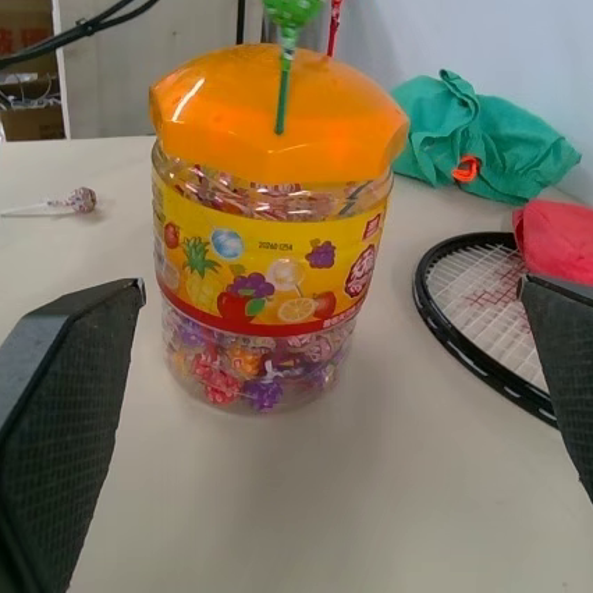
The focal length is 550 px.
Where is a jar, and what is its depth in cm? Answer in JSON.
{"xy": [269, 220], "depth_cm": 28.3}
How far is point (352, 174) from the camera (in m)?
0.285
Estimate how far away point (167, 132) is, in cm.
28.1
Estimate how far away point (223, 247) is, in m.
0.294
